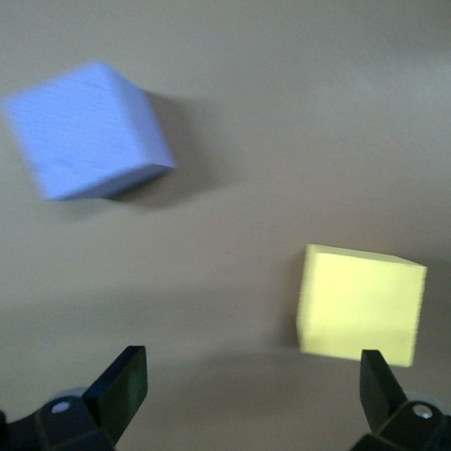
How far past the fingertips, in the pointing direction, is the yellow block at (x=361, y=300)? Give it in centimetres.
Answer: Roughly 3.8 cm.
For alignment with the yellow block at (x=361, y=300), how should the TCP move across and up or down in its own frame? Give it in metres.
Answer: Right: 0.056 m; up: 0.020 m.
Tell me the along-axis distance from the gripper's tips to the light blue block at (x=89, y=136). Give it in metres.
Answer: Roughly 0.040 m.
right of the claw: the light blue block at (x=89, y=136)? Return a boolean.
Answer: False
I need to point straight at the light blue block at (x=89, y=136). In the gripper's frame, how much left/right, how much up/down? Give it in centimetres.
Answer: Left: 9.1 cm; up: 10.9 cm.
